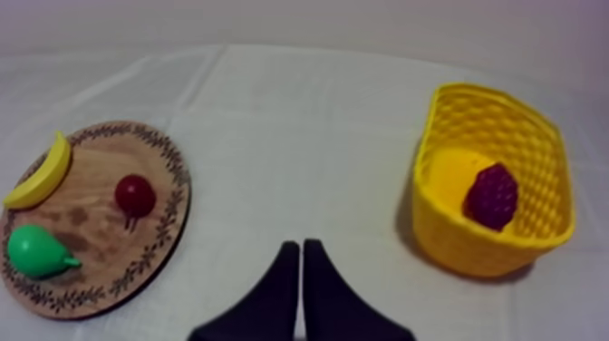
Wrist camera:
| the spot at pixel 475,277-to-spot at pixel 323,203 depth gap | 5.9 centimeters |
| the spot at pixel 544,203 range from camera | 33.8 centimeters |
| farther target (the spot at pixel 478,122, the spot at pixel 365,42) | The spot at pixel 365,42 |
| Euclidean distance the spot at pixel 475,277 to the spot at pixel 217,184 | 31.6 centimeters |
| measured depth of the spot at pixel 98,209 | 37.9 centimeters |
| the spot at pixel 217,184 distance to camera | 41.3 centimeters |
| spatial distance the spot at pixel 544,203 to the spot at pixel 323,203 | 25.8 centimeters |
